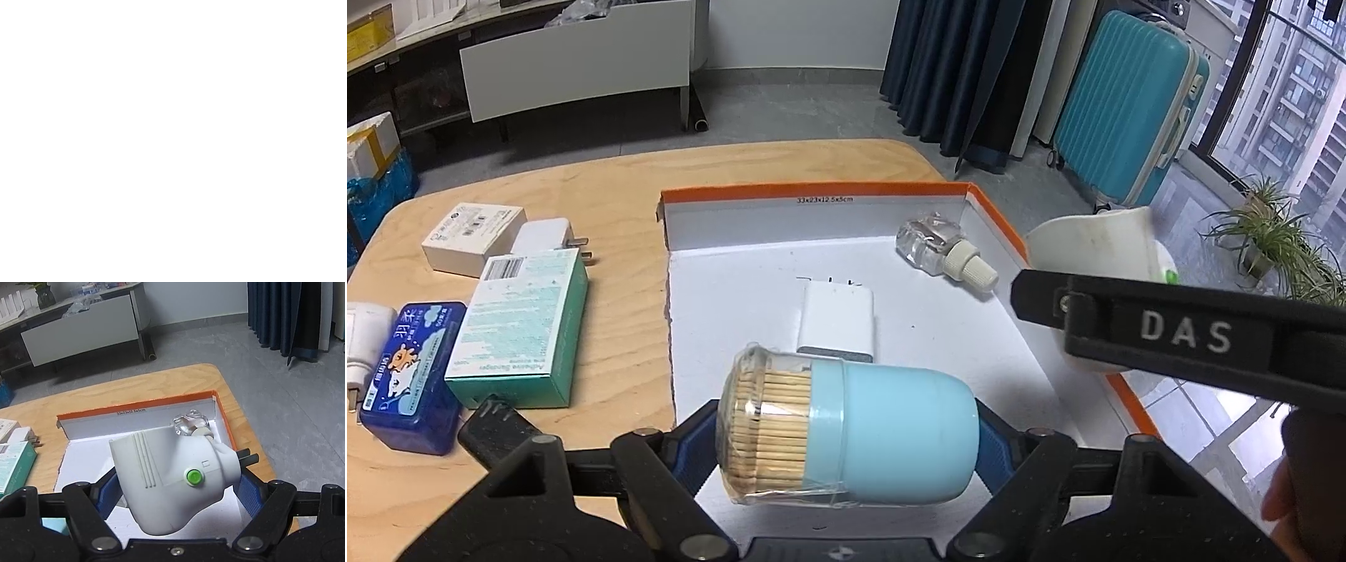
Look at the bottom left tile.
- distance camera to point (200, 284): 56 inches.
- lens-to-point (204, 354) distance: 52 inches.
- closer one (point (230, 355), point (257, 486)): Point (257, 486).
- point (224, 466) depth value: 4 inches.
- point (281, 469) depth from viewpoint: 27 inches.
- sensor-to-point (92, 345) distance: 45 inches.
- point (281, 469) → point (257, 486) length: 26 inches.
